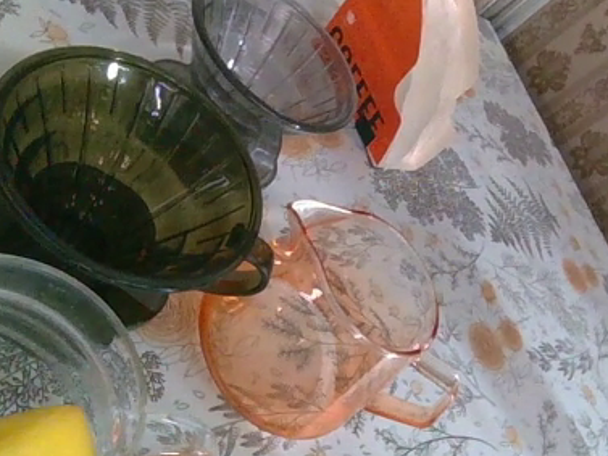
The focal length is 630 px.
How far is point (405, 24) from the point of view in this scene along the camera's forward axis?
440 millimetres

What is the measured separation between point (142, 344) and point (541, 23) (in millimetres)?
790

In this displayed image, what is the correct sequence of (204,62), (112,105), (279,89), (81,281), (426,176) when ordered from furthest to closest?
(426,176)
(279,89)
(204,62)
(112,105)
(81,281)

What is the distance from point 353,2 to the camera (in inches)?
19.03

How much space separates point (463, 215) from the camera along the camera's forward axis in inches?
21.47

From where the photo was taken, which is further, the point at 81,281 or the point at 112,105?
the point at 112,105

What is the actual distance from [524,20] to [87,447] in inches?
36.42

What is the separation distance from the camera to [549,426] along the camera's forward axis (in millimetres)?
467

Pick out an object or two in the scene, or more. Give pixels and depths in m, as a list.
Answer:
- pink jug [316,344]: 0.367 m
- green dripper [124,160]: 0.292 m

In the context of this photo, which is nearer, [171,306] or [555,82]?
[171,306]

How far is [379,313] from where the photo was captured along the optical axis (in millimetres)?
295

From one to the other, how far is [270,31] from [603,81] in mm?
608

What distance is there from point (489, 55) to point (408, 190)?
14.80 inches

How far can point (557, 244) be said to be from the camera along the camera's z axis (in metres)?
0.638

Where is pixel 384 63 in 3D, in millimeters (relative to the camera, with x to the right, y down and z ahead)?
(61, -123, 462)

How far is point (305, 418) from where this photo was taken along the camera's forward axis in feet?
1.078

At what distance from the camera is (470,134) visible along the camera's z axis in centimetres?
63.5

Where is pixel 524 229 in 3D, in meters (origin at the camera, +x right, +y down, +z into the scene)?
(0.221, 0.002, 0.606)
